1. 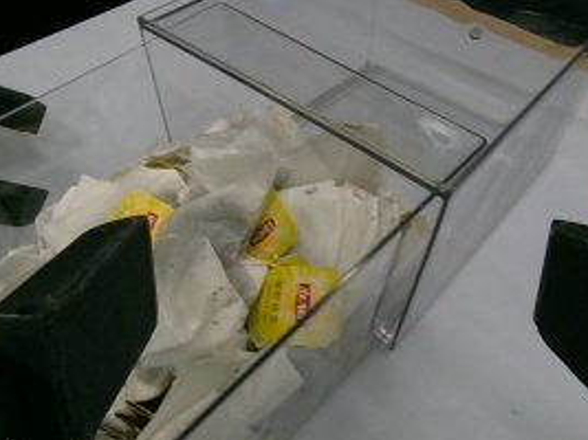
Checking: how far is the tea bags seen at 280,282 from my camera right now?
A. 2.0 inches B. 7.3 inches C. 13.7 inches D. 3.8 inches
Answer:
B.
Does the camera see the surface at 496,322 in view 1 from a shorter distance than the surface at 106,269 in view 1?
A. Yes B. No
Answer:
B.
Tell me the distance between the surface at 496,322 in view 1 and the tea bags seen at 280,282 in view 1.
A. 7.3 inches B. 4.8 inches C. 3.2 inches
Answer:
B.
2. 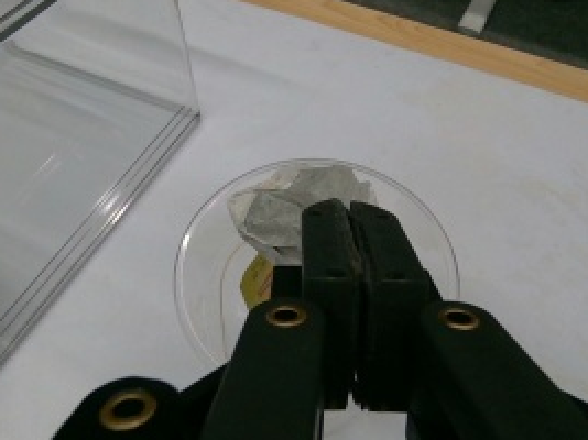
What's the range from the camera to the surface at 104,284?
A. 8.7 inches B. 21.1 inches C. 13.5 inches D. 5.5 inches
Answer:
A.
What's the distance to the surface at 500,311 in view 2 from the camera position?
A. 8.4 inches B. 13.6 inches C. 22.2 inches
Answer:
A.
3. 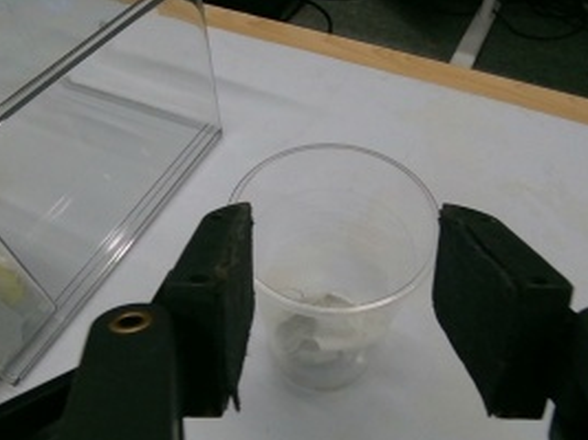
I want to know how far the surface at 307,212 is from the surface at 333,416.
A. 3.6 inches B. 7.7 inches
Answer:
A.
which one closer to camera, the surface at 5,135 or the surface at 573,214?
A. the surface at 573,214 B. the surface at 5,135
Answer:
B.
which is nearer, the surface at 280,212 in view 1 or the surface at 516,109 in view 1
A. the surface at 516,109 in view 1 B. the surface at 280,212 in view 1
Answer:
B.
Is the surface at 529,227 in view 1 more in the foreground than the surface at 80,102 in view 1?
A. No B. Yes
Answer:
A.
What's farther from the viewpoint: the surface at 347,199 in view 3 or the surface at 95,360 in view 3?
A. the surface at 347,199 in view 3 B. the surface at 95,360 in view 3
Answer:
A.
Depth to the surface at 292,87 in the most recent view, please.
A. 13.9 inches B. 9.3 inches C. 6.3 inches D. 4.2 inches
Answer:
A.
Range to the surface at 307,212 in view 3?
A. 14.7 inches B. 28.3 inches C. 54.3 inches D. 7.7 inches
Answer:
D.
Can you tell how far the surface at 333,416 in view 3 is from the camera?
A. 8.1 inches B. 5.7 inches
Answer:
A.
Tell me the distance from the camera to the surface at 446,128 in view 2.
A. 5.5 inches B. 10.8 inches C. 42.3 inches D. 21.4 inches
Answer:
B.
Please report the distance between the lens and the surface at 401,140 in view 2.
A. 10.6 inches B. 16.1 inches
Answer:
A.
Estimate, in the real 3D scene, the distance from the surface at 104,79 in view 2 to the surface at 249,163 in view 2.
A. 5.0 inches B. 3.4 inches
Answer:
B.
